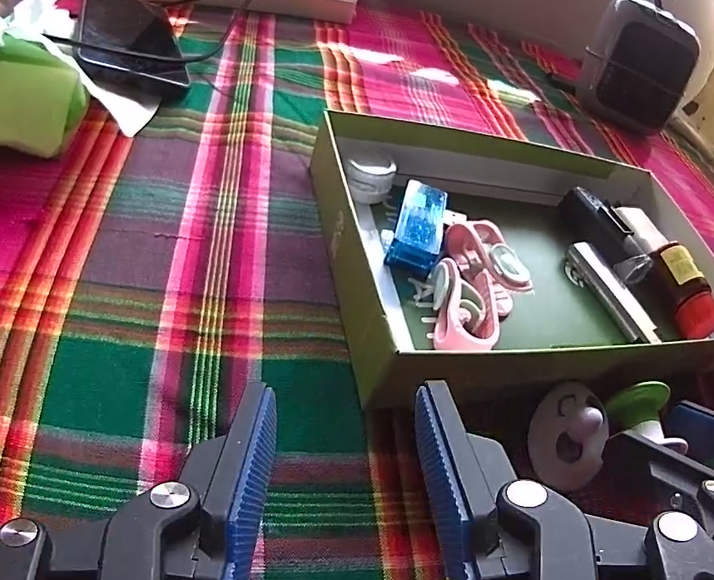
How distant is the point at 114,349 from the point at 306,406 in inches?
2.82

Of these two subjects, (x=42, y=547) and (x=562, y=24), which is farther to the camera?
(x=562, y=24)

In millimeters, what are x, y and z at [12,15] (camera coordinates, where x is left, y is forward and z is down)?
(192, 208, -151)

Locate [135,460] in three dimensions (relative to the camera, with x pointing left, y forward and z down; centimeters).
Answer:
(6.9, 14.5, 5.5)

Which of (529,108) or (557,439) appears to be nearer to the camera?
(557,439)

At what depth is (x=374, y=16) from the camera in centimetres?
48.3

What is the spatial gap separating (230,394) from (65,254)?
9.3 centimetres

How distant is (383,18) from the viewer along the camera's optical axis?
1.585ft

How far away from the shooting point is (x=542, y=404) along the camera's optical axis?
7.14 inches

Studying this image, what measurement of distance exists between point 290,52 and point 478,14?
1.101ft

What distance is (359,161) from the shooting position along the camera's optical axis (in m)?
0.250

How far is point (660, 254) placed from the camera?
26.5cm

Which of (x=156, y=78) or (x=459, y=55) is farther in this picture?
(x=459, y=55)

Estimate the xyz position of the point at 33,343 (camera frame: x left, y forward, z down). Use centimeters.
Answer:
(11.6, 15.8, 2.1)

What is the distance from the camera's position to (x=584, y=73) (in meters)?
0.450

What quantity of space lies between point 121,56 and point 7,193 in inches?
4.38

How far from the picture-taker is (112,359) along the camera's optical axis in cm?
16.5

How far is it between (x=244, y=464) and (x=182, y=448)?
75 millimetres

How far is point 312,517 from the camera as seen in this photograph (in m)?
0.150

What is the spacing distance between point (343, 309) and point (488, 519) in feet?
0.427

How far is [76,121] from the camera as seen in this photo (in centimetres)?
21.6

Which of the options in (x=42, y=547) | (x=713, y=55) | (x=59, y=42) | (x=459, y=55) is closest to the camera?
(x=42, y=547)

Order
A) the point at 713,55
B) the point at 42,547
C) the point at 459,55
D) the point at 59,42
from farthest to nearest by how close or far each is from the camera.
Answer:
1. the point at 713,55
2. the point at 459,55
3. the point at 59,42
4. the point at 42,547
